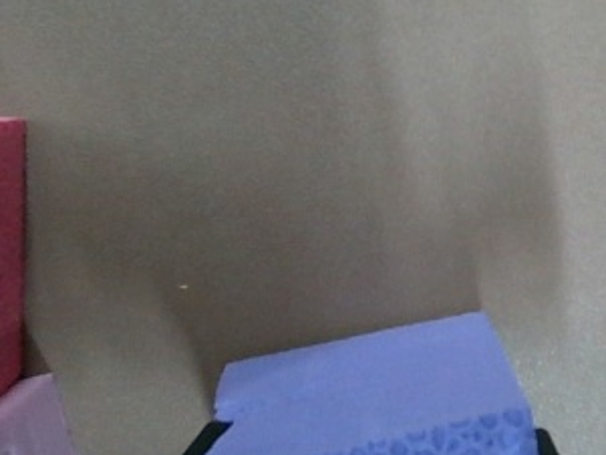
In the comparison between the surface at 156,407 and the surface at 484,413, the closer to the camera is the surface at 484,413.
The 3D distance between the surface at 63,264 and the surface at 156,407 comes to 39 mm.
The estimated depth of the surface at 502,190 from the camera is 175 mm.
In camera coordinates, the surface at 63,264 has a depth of 187 mm.
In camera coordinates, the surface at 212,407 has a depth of 186 mm.
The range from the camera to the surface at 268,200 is 180 mm.
